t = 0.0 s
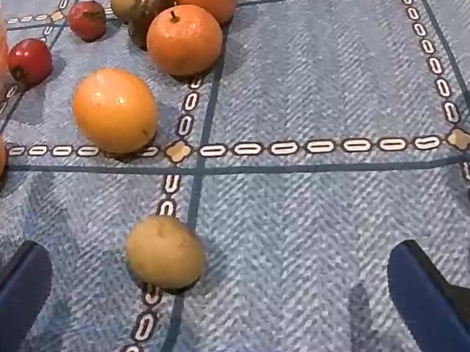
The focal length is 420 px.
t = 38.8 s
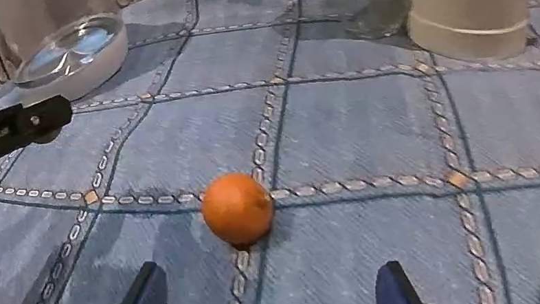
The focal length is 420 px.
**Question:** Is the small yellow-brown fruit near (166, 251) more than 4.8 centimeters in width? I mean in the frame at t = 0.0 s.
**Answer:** No

